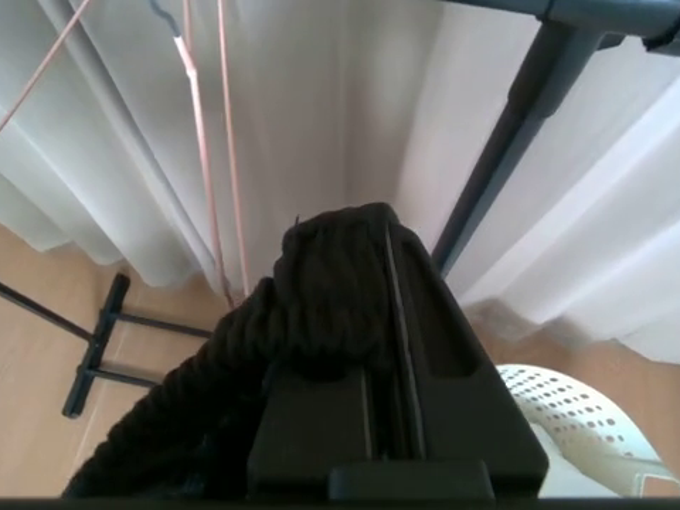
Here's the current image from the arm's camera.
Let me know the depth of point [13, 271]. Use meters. Approx. 1.39 meters.
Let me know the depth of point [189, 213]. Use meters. Approx. 0.90 meters.
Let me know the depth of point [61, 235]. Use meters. Approx. 1.34 meters.
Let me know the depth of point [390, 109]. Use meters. Approx. 0.57 meters.
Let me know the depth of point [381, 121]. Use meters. Approx. 0.60 meters.
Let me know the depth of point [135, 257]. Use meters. Approx. 1.17 meters.
